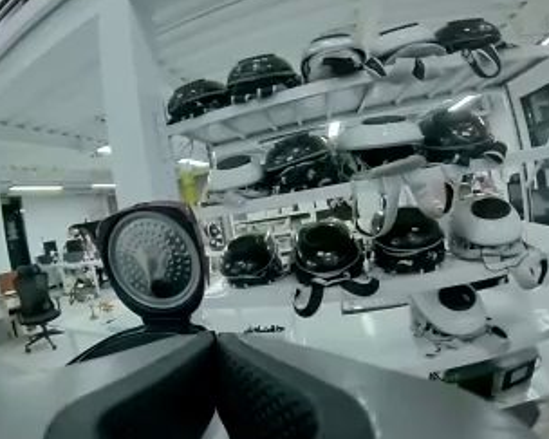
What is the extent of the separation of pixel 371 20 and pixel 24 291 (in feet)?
16.820

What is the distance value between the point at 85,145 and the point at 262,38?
123.35 inches

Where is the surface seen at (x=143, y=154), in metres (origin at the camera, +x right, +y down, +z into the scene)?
(-0.582, -0.293, 1.109)

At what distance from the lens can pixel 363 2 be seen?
6.175 feet

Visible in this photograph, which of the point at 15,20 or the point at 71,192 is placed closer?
the point at 15,20

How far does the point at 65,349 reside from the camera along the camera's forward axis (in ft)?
8.792

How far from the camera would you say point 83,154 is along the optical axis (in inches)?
151.09

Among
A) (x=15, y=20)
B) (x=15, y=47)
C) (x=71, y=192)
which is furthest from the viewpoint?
(x=71, y=192)

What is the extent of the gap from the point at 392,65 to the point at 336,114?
65.8 centimetres

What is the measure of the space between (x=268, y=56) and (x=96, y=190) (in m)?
6.116

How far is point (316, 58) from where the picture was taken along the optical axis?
1054 mm

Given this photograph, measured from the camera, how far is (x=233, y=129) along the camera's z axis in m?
1.484

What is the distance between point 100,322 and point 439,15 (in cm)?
411.9

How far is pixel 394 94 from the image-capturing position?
4.638 ft

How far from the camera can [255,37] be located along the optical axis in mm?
2227

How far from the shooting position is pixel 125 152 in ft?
3.690

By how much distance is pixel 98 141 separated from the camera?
3754 millimetres

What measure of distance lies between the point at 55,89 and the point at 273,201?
2.579 meters

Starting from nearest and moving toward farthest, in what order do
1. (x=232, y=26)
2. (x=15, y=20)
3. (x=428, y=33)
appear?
(x=428, y=33), (x=15, y=20), (x=232, y=26)

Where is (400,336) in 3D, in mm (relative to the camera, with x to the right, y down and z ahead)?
(674, 612, 1384)

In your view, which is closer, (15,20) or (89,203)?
(15,20)

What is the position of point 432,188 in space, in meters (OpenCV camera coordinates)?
(0.608, -0.110, 1.013)

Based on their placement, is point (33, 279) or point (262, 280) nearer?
point (262, 280)
